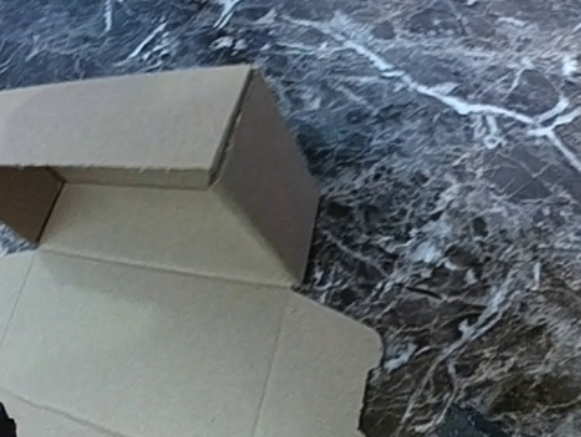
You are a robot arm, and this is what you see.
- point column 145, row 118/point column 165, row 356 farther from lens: Point column 165, row 356
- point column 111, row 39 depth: 0.377 meters
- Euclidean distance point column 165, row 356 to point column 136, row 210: 0.091 meters
